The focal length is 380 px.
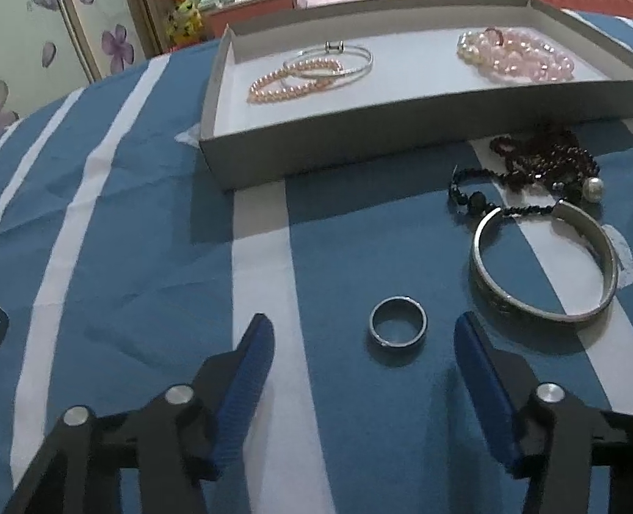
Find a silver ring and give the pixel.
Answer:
[397, 326]

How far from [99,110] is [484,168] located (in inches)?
14.10

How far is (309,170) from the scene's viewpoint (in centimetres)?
19.4

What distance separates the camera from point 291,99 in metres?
0.247

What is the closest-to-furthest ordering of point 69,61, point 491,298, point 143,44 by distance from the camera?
point 491,298
point 69,61
point 143,44

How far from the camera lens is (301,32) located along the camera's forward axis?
0.998ft

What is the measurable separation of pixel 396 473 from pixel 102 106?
401 mm

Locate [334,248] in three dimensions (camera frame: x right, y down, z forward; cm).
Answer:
(0.8, -0.4, 16.3)

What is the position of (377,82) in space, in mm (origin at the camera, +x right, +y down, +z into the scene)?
(42, -125, 246)

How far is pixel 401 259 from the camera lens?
15.4 cm

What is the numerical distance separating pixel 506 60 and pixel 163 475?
300 mm

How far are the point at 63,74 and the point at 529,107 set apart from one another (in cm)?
149.2

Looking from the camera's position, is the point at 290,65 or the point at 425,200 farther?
the point at 290,65

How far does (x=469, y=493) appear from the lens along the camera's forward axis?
96 mm

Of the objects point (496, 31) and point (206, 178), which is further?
point (496, 31)

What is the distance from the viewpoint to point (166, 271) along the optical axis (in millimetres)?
172

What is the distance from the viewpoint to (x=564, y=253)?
140 mm

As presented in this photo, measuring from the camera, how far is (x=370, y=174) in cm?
18.7
